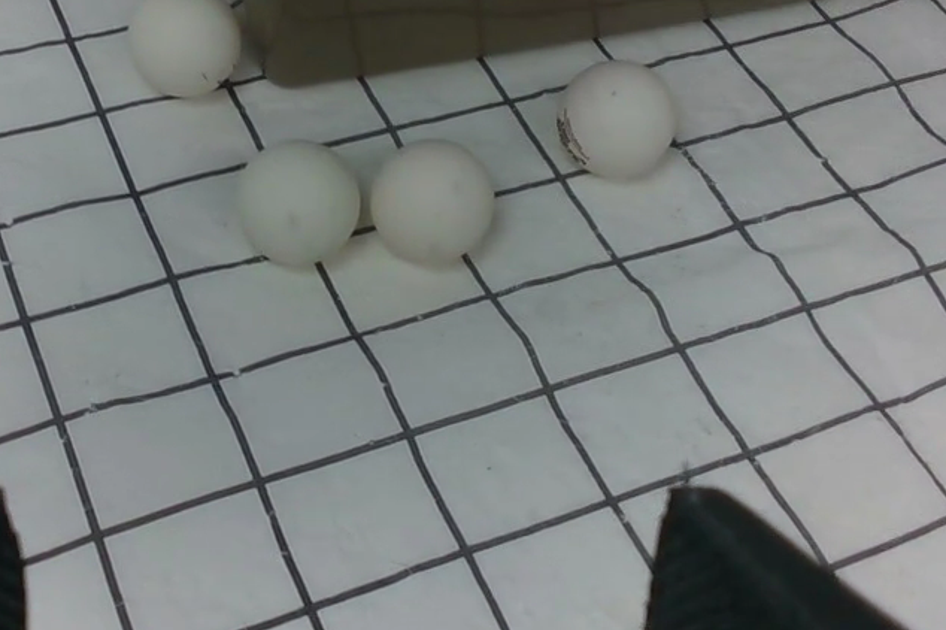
(1) What width must the gripper clear to close on the table tennis ball at pixel (433, 194)? Tell me briefly.
Solution: roughly 3.9cm
